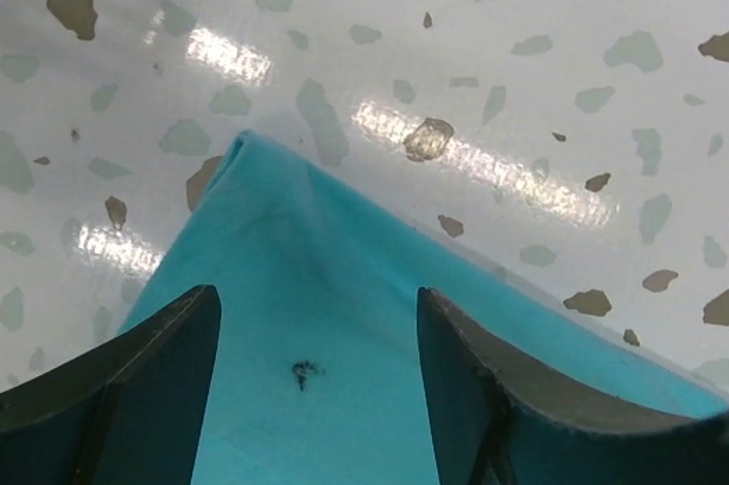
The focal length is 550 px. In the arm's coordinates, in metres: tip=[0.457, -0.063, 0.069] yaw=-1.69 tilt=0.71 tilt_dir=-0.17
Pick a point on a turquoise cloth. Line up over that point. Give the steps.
Turquoise cloth: at (317, 272)
Spot straight below the gripper: (315, 254)
Offset right in the image ≈ 0.001 m
Offset up in the image ≈ -0.007 m
Image right, in the arm's axes = (cos(yaw), sin(yaw)) = (cos(-1.69), sin(-1.69)) = (-0.119, -0.993)
Image up, in the arm's axes = (-sin(yaw), cos(yaw)) = (0.993, -0.119)
Move = offset right · image right + offset up · image up = 0.001 · (-0.119, -0.993) + (-0.007) · (0.993, -0.119) = (-0.007, 0.000) m
Target = tip + move = (0.457, -0.063) + (-0.007, 0.000) = (0.450, -0.063) m
Distance to move = √((-0.007)² + 0.000²) = 0.007 m
Lined up before the move (within 0.02 m)? 0.007 < 0.02, so yes
